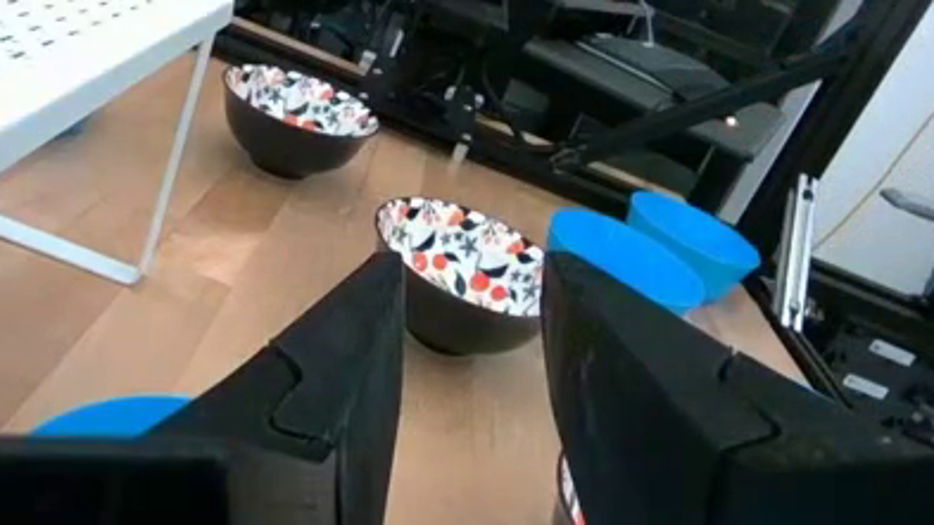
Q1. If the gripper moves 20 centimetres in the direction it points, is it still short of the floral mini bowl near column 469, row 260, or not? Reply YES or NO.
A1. YES

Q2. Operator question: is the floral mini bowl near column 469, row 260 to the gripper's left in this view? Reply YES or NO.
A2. NO

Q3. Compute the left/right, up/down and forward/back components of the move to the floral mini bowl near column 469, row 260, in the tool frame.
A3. 4.3 centimetres right, 18.1 centimetres down and 34.7 centimetres forward

